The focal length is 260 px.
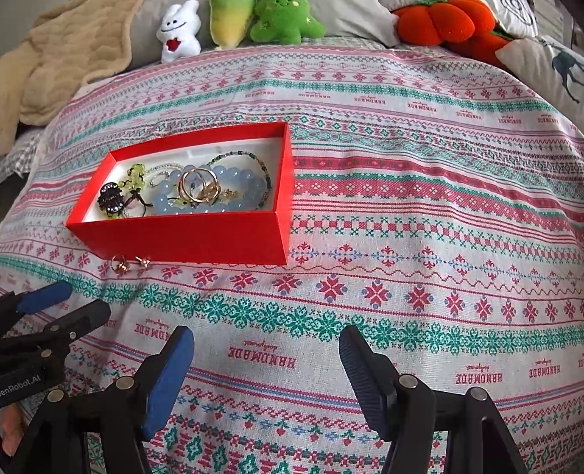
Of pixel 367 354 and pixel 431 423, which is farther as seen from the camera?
pixel 367 354

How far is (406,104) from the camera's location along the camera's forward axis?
0.290m

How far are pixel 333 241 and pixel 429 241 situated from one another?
7.2cm

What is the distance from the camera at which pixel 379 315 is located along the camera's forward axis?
149 millimetres

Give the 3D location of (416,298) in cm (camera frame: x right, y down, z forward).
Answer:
(8.1, 3.7, 15.0)

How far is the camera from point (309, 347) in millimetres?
143

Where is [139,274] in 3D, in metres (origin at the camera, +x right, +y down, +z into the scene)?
(-0.123, 0.028, 0.184)

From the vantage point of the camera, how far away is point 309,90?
315 millimetres

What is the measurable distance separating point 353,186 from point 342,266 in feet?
0.261

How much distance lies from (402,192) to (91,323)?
26.0 centimetres

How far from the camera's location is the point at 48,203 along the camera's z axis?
0.251 metres

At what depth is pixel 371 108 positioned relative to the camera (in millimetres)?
293

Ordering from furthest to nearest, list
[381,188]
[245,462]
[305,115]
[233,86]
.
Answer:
1. [233,86]
2. [305,115]
3. [381,188]
4. [245,462]

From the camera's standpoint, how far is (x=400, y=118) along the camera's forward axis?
28.2 centimetres

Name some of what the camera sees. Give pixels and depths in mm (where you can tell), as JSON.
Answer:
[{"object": "blanket", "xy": [63, 48]}, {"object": "plush toys", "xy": [276, 15]}, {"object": "bedspread", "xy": [403, 240], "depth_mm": 180}, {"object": "rings", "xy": [197, 185]}]

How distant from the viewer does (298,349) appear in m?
0.142

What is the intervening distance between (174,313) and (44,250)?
0.207m

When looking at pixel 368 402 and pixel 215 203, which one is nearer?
pixel 368 402
